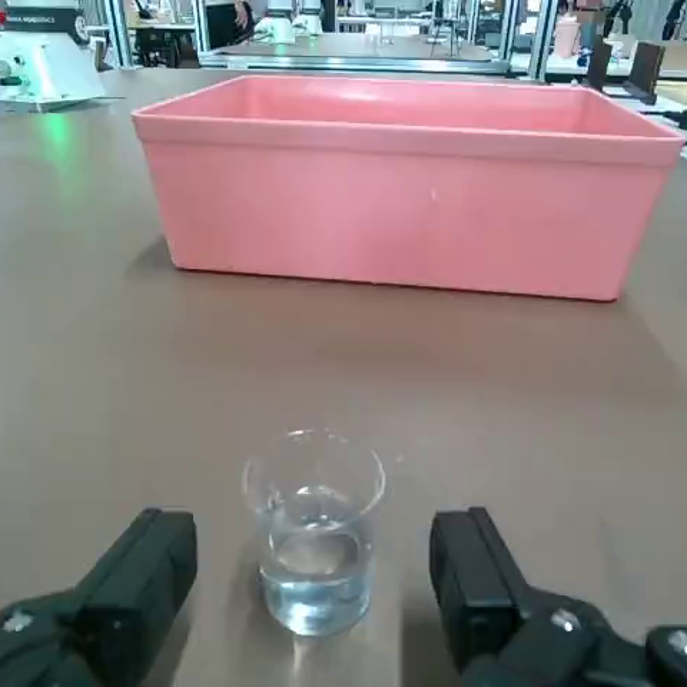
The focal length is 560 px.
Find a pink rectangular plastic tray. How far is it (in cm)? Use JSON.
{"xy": [451, 185], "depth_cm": 32.1}
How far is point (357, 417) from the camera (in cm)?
24.9
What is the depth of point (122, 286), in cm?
35.8
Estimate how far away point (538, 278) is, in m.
0.348
